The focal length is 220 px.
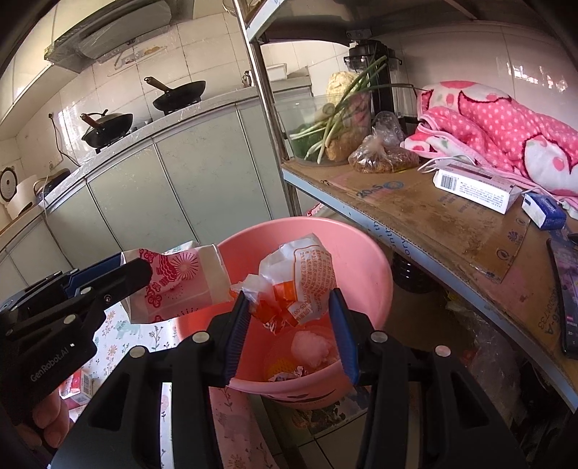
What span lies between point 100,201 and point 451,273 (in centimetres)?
119.9

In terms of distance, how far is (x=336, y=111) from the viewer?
368mm

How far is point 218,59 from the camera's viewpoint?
3.536 feet

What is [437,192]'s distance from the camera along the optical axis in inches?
10.22

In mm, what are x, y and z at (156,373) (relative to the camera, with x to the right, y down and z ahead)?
(-50, 51, 60)

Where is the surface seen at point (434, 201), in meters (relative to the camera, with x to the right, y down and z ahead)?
(0.190, -0.048, 0.246)

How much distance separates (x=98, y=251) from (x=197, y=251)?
1.124 meters

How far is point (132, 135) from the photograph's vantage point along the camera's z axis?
690 mm

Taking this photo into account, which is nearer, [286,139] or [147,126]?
[286,139]

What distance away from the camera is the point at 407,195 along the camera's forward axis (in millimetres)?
273

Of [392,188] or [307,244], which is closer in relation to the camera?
[307,244]

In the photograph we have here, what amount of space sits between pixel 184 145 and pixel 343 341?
0.984 meters

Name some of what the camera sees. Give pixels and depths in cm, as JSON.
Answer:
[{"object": "open pink bucket", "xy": [365, 260], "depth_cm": 24.0}]

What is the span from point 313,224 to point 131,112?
1.525m

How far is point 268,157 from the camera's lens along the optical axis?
3.286ft

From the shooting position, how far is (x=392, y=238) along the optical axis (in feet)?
0.842

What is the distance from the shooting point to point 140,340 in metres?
0.222

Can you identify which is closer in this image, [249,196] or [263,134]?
[263,134]
